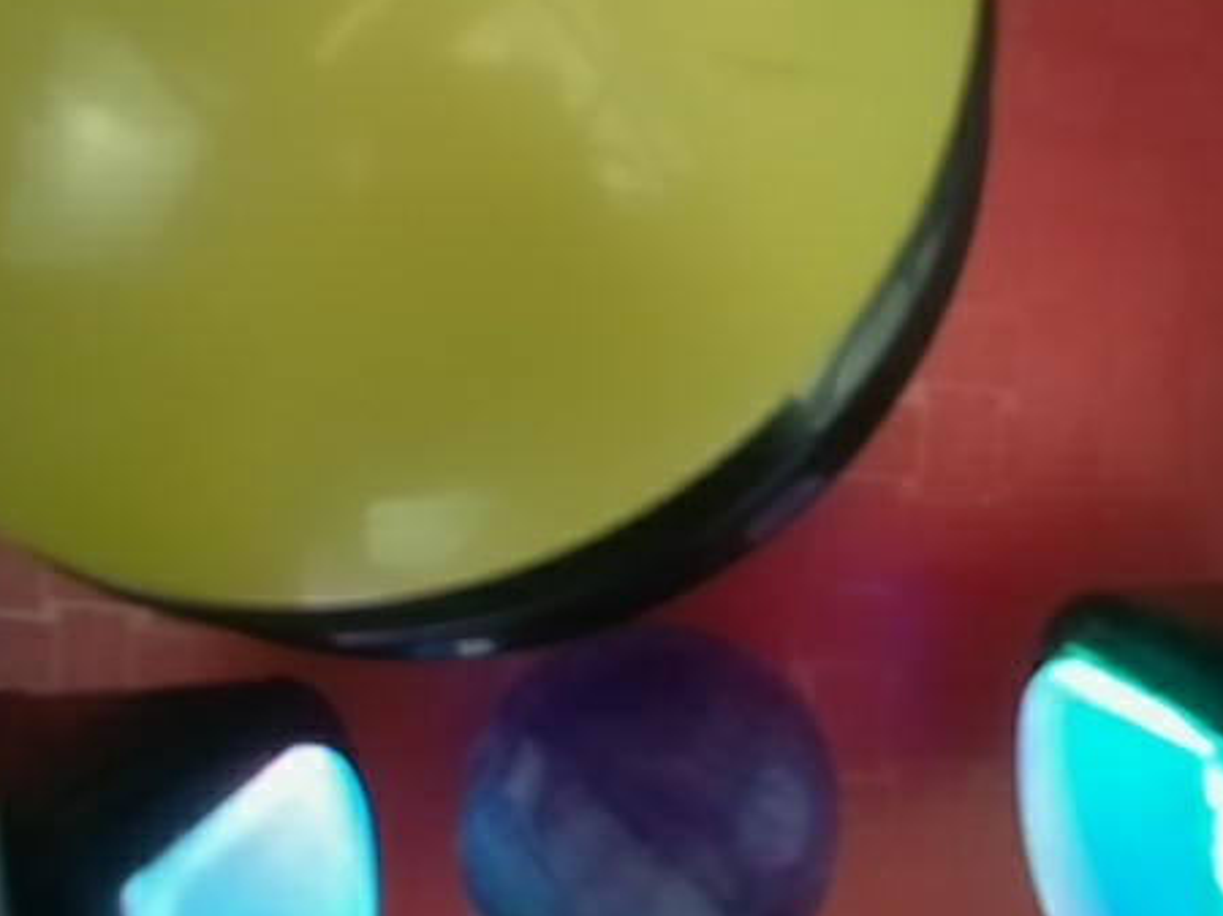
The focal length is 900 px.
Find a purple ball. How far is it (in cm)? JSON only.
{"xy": [648, 827], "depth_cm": 5.2}
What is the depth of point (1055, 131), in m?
0.079
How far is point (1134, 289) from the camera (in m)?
0.079
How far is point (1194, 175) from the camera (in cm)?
8.0
